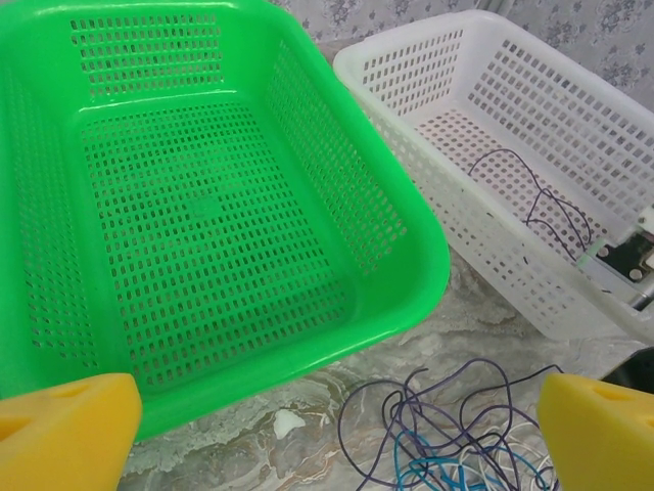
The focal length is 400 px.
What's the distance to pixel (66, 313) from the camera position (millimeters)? approx. 251 millimeters
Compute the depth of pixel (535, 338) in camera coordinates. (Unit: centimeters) approx. 36 centimeters
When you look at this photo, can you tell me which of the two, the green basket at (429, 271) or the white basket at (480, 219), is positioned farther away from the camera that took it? the white basket
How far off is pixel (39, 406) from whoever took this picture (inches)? approx. 3 inches
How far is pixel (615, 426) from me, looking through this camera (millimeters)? approx. 69 millimeters
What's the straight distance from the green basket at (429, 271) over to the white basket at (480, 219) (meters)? approx. 0.08 meters
